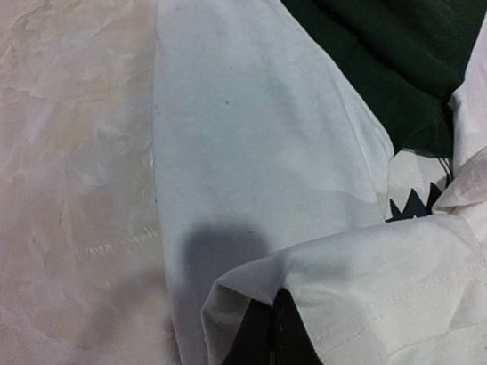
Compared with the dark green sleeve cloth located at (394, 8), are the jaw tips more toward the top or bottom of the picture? bottom
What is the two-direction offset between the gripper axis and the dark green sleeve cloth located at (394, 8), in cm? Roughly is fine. 8 centimeters to the right / 10 centimeters up
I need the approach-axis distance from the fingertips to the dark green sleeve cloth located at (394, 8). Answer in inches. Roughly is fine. 5 inches
